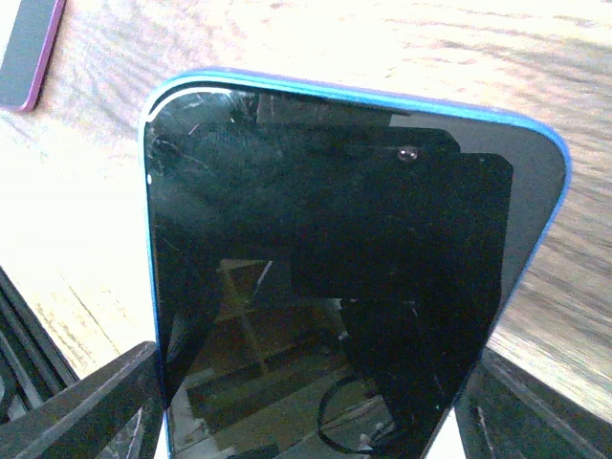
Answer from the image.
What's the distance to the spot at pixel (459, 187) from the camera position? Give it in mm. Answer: 67mm
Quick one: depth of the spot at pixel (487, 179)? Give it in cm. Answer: 6.5cm
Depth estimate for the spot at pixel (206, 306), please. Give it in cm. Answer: 8.0cm
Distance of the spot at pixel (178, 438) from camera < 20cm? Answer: yes
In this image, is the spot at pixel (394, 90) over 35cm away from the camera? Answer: no
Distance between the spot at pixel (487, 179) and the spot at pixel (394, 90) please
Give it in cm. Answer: 14.0cm
